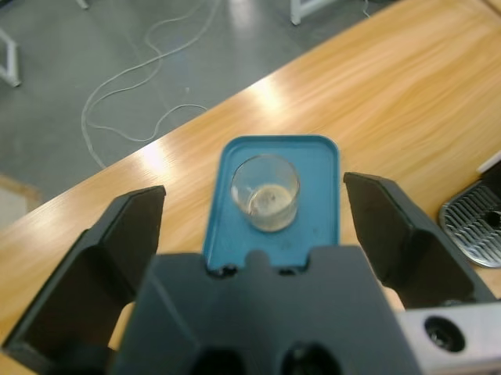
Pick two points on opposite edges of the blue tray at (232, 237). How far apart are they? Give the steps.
Physical span: about 16.9 cm
Edge pixels: (212, 202), (338, 201)
Apparent span = sqrt((338 - 212)^2 + (202 - 201)^2) = 126 px
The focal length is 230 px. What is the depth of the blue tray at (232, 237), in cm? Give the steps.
Depth = focal length * physical span / apparent span = 230 * 16.9 / 126 = 30.8 cm
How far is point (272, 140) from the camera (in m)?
0.345
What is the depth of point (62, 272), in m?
0.062
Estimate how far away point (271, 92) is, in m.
0.382
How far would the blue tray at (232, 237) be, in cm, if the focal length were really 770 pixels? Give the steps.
Depth = focal length * physical span / apparent span = 770 * 16.9 / 126 = 103.3 cm
